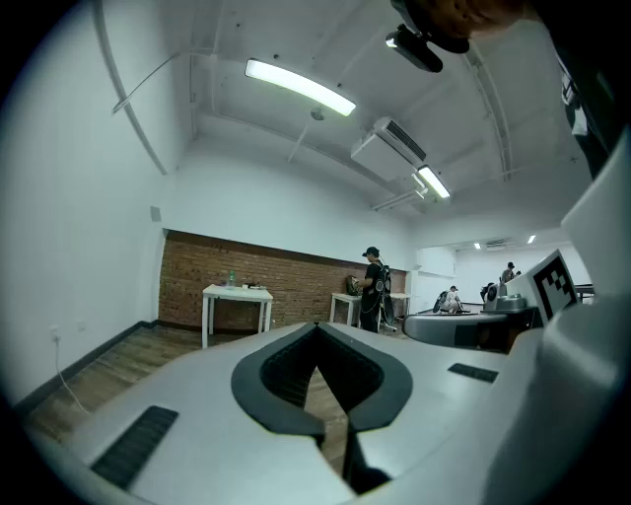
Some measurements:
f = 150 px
Is it the surface at 214,197 or the surface at 401,189 that's farther from the camera?
Answer:
the surface at 401,189
For this image, determine the depth of the surface at 273,120.
Answer:
about 6.1 ft
Camera distance of the surface at 195,168?
Answer:
about 5.8 ft
For the small green bottle @ 231,279 and the surface at 296,213, which is farther from the camera?
Answer:
the surface at 296,213
The surface at 436,241 is how far from the camera?
Answer:
about 11.3 ft
